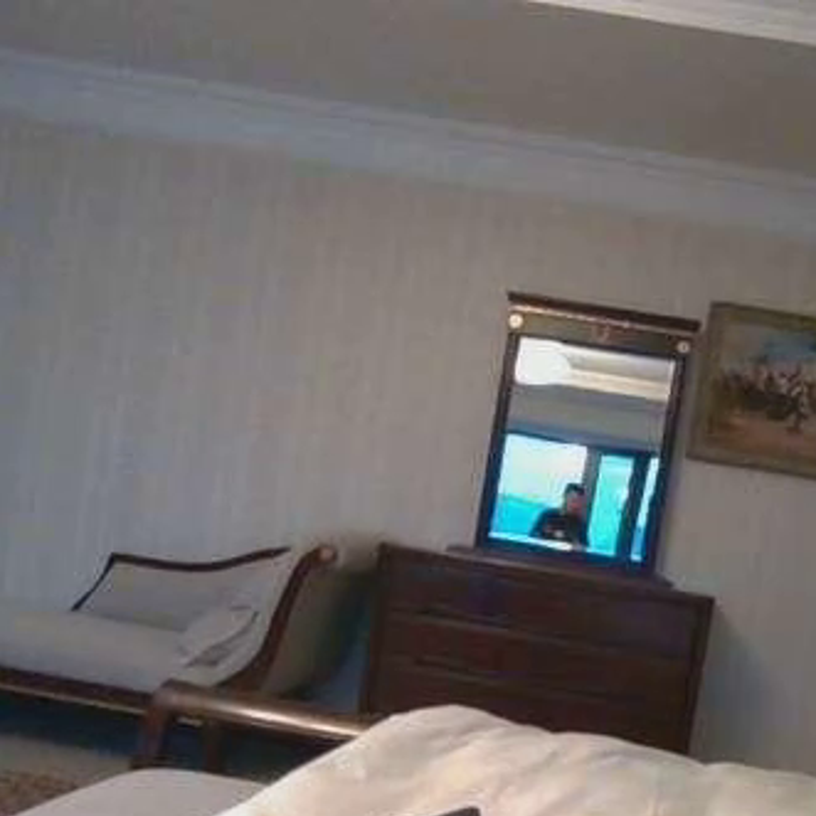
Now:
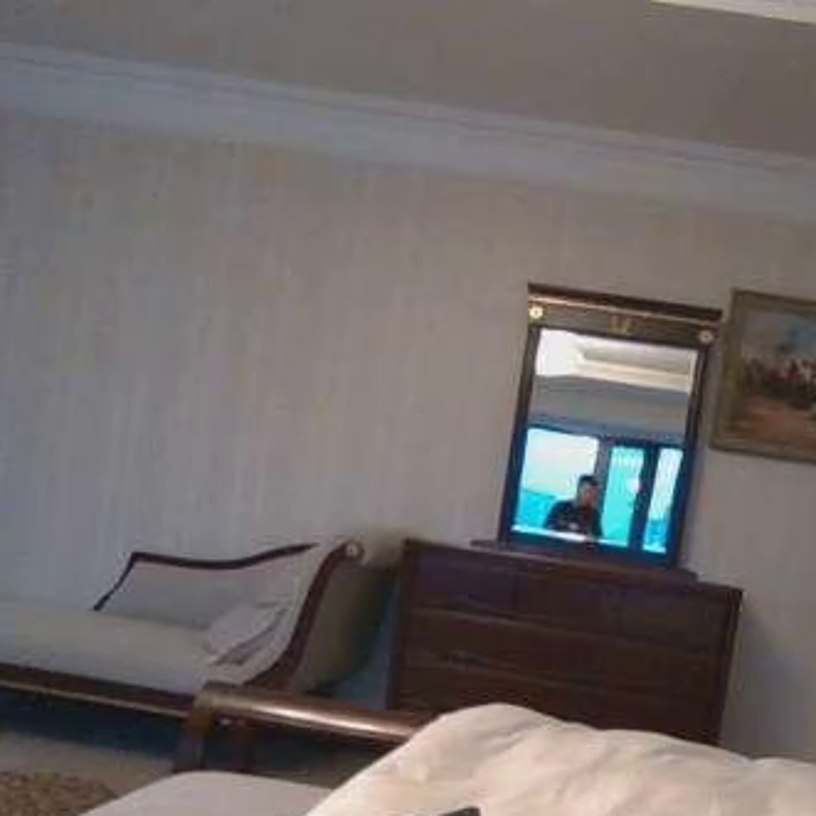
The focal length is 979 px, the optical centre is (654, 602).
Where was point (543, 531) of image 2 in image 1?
[527, 538]
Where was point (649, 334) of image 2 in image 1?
[628, 344]
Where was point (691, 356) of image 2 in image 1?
[670, 366]
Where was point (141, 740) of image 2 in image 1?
[117, 741]
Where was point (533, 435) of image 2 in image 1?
[512, 442]
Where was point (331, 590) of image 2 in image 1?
[305, 593]
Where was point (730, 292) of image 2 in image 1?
[709, 303]
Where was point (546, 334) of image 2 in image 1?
[525, 342]
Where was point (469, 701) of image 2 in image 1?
[432, 703]
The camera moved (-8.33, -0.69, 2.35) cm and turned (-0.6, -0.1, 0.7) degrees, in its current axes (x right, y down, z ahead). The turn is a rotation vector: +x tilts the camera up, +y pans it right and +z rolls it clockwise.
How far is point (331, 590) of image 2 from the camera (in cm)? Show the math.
In image 1: (305, 593)
Lens distortion: small
With the camera's turn undone = (305, 593) rotated by (0.6, 0.1, -0.7) degrees = (307, 587)
Parallax in x = 307 - 331 = -24 px
Pixels from centre = 307 - 654 = -347 px
Depth = (focal length × move right - pixels from centre × move ahead) / parallax = (979 × (-8.33) - (-347) × 2.35) / (-24) = (-8155.07 - (-815.45)) / (-24) = -7339.62 / (-24) = 305.8 cm
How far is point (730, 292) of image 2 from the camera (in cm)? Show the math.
In image 1: (709, 303)
Lens distortion: small
With the camera's turn undone = (709, 303) rotated by (0.6, 0.1, -0.7) degrees = (707, 291)
Parallax in x = 707 - 730 = -23 px
Pixels from centre = 707 - 654 = 53 px
Depth = (focal length × move right - pixels from centre × move ahead) / parallax = (979 × (-8.33) - 53 × 2.35) / (-23) = (-8155.07 - 124.55) / (-23) = -8279.62 / (-23) = 360.0 cm
